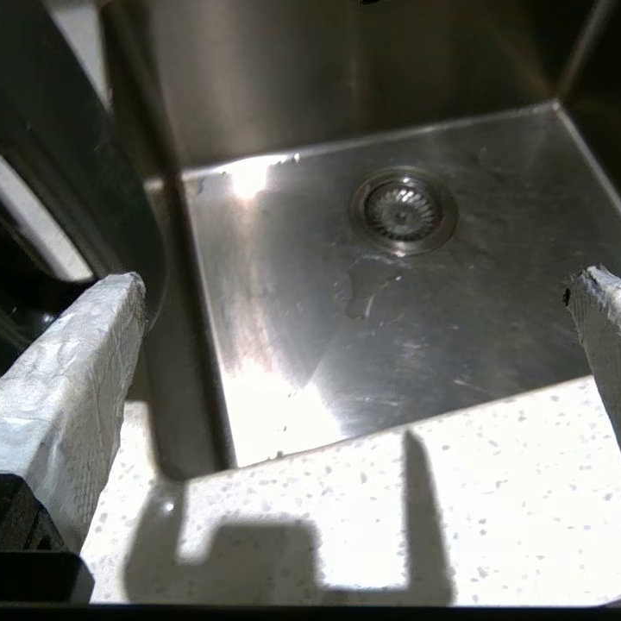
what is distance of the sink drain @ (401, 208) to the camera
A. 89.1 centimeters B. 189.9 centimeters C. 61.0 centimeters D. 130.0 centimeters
C
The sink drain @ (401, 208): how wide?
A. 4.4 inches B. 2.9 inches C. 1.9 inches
A
